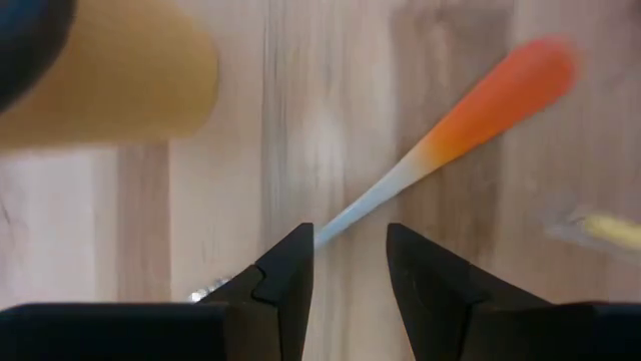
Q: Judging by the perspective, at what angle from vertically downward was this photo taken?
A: 16°
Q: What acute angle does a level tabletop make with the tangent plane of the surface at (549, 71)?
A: 11°
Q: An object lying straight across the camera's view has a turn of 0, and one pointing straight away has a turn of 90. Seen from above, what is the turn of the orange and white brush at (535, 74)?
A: 37°
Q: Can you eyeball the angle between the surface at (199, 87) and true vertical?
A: 3°
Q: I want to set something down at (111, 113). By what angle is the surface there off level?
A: 83°
